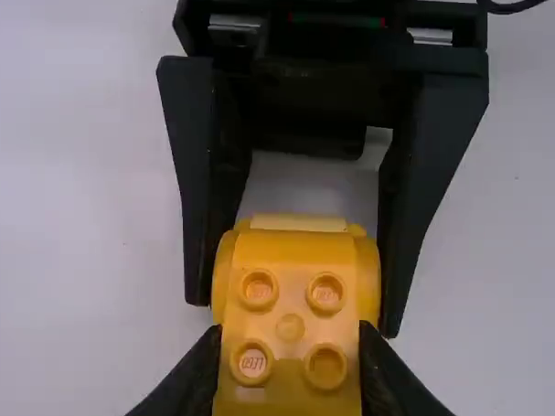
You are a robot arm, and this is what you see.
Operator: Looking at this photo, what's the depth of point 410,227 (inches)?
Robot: 4.1 inches
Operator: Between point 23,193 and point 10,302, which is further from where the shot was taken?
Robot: Point 23,193
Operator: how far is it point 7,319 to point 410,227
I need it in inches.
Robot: 6.1 inches
